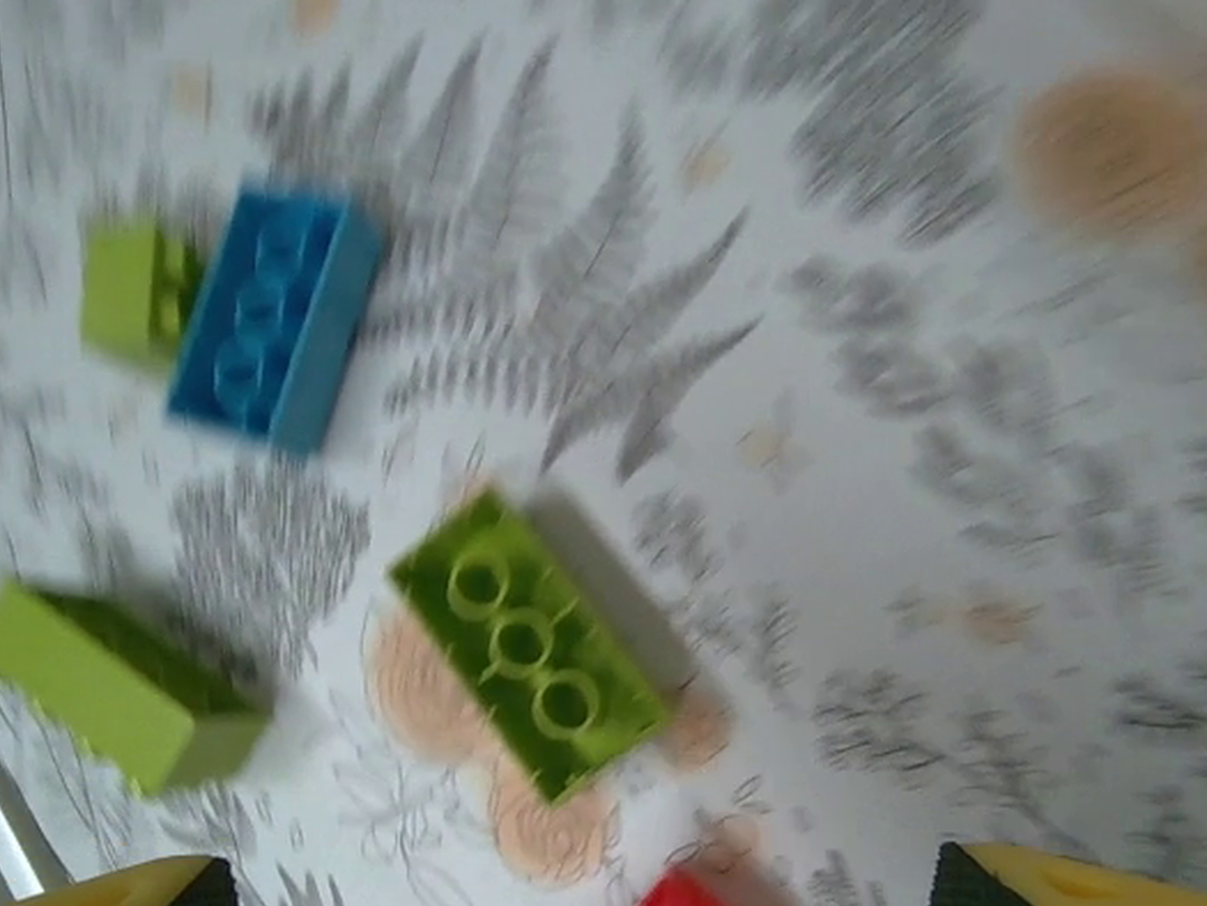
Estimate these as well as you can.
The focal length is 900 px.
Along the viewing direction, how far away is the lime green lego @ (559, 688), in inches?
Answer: 7.5 in
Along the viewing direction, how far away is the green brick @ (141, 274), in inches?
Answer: 8.4 in
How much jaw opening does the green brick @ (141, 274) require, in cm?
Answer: 2.7 cm
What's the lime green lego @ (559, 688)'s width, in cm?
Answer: 3.0 cm
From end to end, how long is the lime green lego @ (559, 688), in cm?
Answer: 6.3 cm
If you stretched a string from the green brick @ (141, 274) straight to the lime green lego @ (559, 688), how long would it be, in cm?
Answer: 14.1 cm
